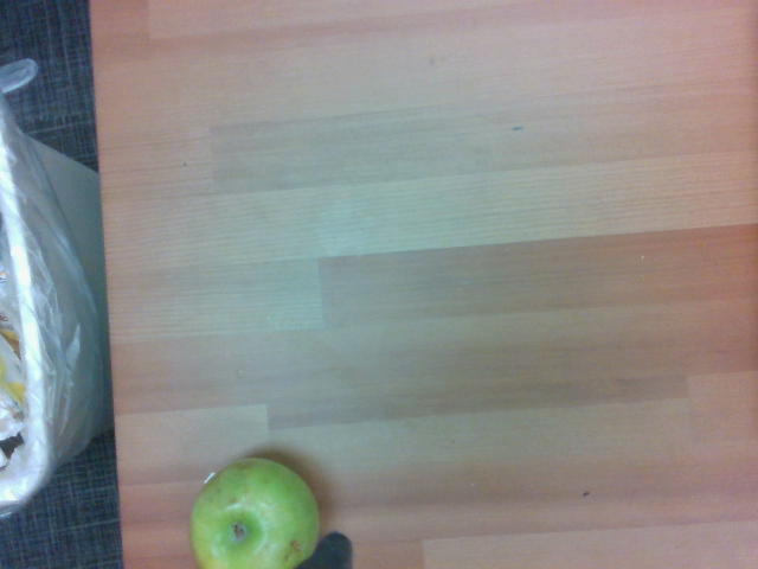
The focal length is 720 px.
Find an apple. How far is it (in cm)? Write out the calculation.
Location: (256, 510)
Edge pixels: (192, 513), (318, 513)
Size in the image = 318 − 192 = 126 px
Real size ≈ 6.4 cm
Depth = focal length × real size ÷ size in the image = 720 × 6.4 ÷ 126 = 36.6 cm
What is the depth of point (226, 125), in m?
0.41
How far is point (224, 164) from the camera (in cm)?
41.0
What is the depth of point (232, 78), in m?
0.41
